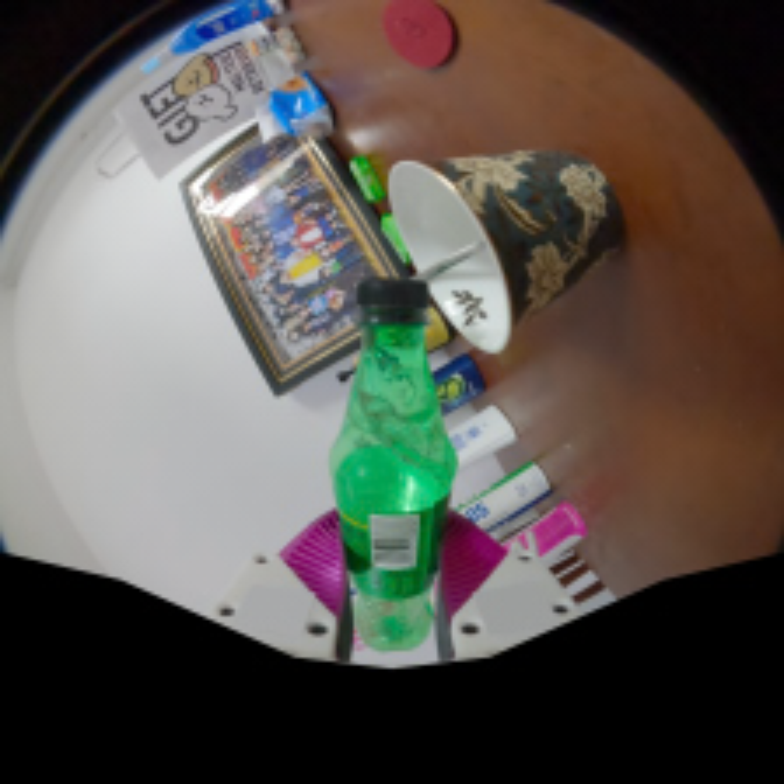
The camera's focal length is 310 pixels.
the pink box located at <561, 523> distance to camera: 34.1 centimeters
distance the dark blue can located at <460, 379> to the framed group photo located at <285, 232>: 43.9 centimeters
